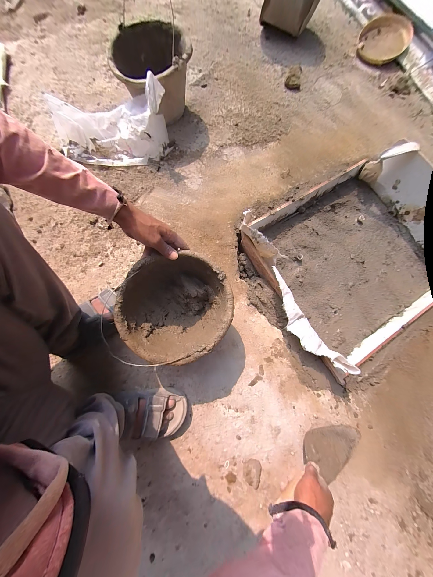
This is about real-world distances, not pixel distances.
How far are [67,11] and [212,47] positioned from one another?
2.342 ft

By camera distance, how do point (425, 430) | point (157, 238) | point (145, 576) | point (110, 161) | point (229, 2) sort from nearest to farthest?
point (157, 238)
point (145, 576)
point (425, 430)
point (110, 161)
point (229, 2)

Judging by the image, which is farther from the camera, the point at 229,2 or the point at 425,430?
the point at 229,2

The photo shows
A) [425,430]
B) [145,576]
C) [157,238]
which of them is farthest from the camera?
[425,430]

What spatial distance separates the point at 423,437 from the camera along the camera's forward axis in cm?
47.6

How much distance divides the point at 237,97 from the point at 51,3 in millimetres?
1054

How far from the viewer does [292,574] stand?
0.764 ft

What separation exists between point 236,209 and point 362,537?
901mm

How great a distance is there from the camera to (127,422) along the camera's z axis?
0.396 meters

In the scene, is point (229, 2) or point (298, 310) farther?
point (229, 2)

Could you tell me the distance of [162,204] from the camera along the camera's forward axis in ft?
1.961

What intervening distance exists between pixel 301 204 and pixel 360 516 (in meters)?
0.851

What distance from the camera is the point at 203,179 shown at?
619 mm

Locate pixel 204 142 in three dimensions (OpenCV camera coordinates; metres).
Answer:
(-0.041, -0.514, 0.648)

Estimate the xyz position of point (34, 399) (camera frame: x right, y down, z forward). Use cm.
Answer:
(-30.7, 18.9, 31.2)

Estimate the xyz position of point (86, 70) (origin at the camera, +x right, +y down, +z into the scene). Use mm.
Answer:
(-506, -849, 716)

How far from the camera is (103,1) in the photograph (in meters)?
0.842

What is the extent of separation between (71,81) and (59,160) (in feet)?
2.711

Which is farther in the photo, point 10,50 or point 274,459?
point 10,50

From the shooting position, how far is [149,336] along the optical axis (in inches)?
16.65

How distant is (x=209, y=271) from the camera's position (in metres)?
0.413

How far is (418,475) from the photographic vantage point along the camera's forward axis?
0.458 m

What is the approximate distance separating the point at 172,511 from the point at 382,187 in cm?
111.5
